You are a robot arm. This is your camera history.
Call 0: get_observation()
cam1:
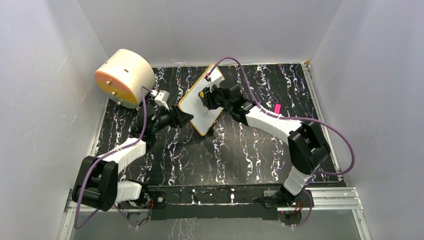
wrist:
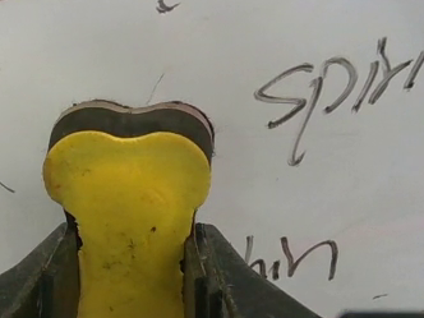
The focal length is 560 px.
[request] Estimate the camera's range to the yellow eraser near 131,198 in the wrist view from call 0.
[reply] 12 centimetres from the camera.
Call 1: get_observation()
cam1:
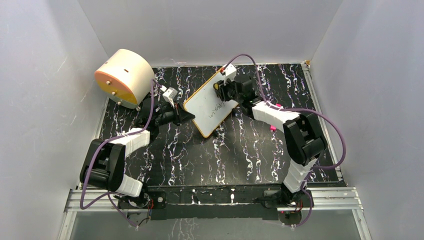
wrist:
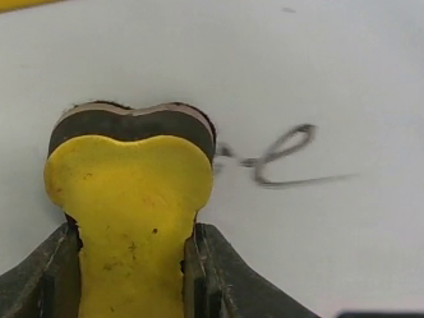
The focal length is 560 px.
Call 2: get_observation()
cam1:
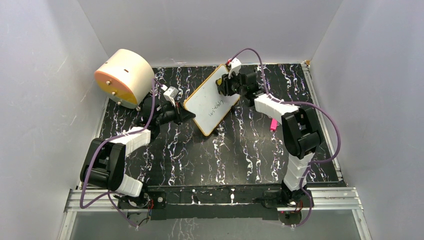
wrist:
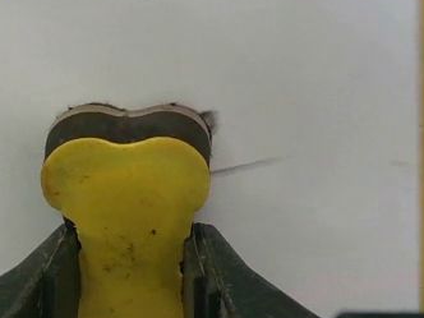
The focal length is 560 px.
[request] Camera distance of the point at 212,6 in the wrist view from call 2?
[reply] The point at 212,6 in the wrist view from call 2 sits about 13 centimetres away.
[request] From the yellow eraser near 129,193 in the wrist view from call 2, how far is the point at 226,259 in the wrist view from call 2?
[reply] ~3 centimetres
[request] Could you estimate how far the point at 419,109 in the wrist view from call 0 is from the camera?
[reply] That's 18 centimetres.
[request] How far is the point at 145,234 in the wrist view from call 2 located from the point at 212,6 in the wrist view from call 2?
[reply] Around 5 centimetres.
